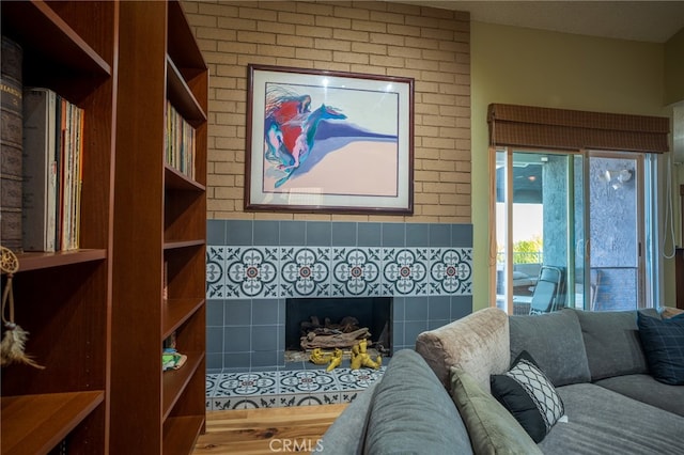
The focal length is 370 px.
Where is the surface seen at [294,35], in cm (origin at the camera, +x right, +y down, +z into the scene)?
(-36, -145, 278)

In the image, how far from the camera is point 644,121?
3395 mm

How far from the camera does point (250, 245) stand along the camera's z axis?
269cm

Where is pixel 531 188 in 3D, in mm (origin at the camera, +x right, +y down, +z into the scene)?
(1687, -347, 3268)

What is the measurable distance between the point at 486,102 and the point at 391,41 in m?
0.96

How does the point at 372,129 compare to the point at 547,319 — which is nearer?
the point at 547,319

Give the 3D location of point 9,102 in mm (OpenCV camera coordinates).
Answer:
(-649, -245, 717)

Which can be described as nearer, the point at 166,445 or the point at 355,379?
the point at 166,445

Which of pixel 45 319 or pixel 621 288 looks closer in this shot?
pixel 45 319

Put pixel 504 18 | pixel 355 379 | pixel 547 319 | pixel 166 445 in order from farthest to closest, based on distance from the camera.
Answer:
pixel 504 18
pixel 355 379
pixel 547 319
pixel 166 445

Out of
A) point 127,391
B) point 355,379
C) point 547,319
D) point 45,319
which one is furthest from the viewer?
point 355,379

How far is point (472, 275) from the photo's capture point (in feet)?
10.0

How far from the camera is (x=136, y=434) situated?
124cm

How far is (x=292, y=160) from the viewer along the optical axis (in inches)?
108

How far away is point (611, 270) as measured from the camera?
3.49 metres

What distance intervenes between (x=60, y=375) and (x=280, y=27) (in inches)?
105

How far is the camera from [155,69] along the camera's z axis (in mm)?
1248

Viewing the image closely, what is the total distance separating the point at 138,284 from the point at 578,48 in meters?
3.97

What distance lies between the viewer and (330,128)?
9.19ft

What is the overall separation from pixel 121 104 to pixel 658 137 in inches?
171

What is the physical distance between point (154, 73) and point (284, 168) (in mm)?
1502

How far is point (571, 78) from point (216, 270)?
11.4 ft

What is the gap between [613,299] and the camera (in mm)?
3502
